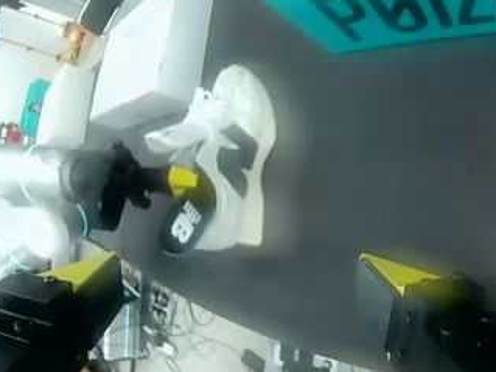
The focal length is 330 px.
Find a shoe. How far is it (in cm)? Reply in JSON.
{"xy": [216, 215], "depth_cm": 42.0}
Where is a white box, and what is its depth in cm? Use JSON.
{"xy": [154, 50], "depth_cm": 62.4}
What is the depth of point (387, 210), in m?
0.34
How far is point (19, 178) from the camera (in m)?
0.44
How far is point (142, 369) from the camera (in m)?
1.87
